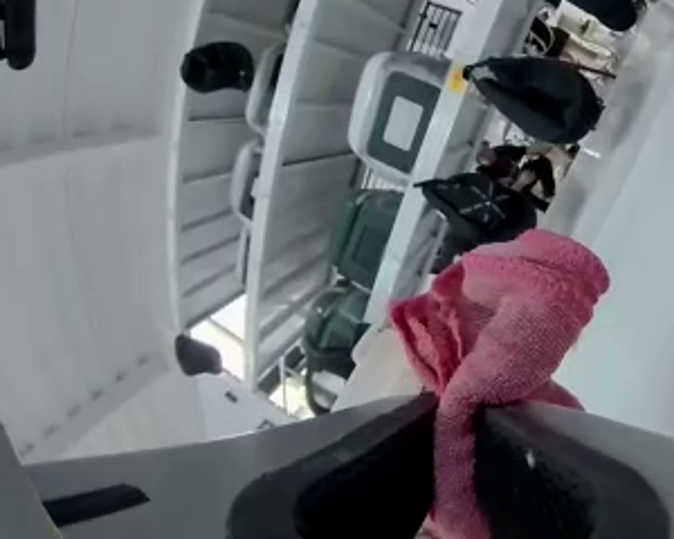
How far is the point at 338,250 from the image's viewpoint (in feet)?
3.50

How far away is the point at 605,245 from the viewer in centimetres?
37.9

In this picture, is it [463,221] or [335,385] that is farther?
[335,385]

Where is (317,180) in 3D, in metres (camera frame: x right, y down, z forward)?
(-0.075, -0.308, 1.204)

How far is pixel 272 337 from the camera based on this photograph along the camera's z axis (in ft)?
4.74

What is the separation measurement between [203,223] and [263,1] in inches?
33.96

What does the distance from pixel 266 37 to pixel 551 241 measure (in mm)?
1378

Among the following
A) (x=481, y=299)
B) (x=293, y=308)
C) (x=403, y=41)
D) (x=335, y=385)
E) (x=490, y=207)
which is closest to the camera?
(x=481, y=299)

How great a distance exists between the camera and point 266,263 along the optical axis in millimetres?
1138

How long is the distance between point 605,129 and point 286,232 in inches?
41.99

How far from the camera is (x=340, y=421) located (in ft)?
0.30

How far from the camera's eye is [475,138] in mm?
1099

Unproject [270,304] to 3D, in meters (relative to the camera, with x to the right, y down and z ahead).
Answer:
(-0.244, 0.128, 1.307)

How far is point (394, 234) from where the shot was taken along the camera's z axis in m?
0.80

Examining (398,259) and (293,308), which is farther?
(293,308)

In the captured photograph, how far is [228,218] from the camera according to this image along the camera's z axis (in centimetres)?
153.9

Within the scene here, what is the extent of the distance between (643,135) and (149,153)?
2310 millimetres

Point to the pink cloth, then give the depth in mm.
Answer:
[495,331], 93 mm
